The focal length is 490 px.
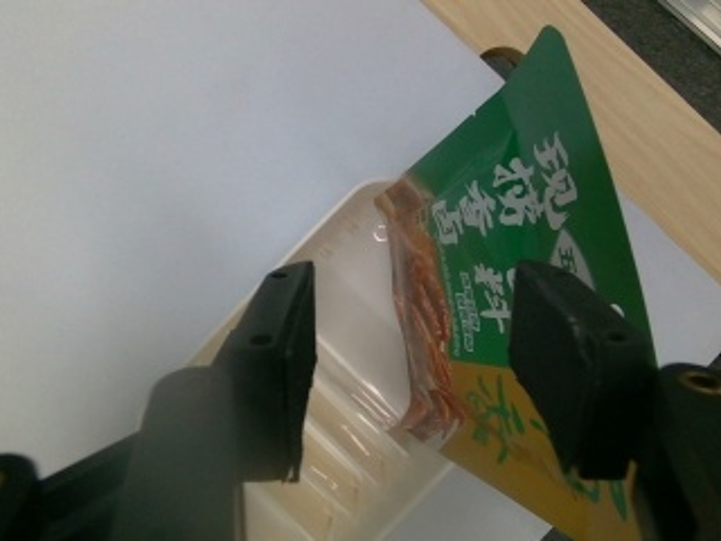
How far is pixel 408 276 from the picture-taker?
1.006 feet

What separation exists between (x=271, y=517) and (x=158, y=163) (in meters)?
0.26

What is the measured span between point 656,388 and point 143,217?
0.35m

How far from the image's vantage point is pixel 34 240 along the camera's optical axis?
36.2cm

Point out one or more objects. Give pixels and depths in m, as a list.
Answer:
- tray [345,237]: 0.343 m

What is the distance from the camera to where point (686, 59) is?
1.09 meters

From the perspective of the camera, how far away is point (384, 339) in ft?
1.11

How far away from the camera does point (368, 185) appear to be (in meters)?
0.31

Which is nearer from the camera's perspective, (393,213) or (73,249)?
(393,213)

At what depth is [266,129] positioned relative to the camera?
0.35 metres

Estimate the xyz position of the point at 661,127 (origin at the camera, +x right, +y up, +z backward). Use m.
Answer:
(0.231, 0.110, -0.368)

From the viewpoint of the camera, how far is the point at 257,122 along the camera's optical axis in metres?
0.35

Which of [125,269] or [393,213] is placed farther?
[125,269]

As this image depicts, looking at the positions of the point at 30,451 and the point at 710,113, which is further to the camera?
the point at 710,113

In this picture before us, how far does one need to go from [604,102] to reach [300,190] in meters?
0.24

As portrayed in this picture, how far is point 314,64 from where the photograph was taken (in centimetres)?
35.2

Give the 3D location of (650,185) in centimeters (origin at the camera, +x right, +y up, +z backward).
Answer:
(22.1, 6.4, -36.6)

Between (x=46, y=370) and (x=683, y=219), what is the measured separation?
487 millimetres
